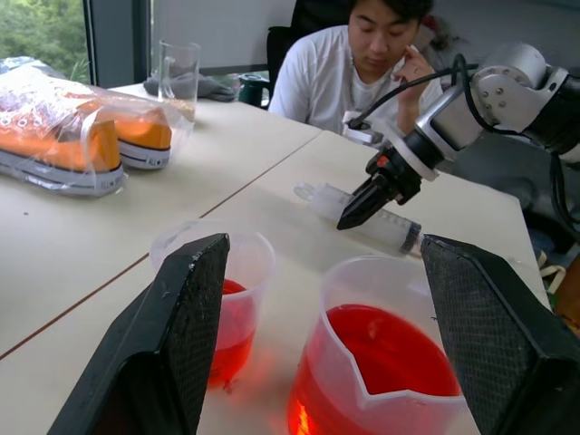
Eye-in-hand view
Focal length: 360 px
The depth offset of point (x=130, y=155) relative to point (x=48, y=159) is 6cm.
As the crow flies, point (x=130, y=155) to point (x=48, y=159) is 9cm.
The Euclidean distance from point (x=145, y=52) to point (x=483, y=84) measures 95cm.
In camera coordinates, point (x=145, y=52) has a depth of 99cm.
The nearer to the camera, of point (x=238, y=207) and point (x=145, y=91), is point (x=238, y=207).
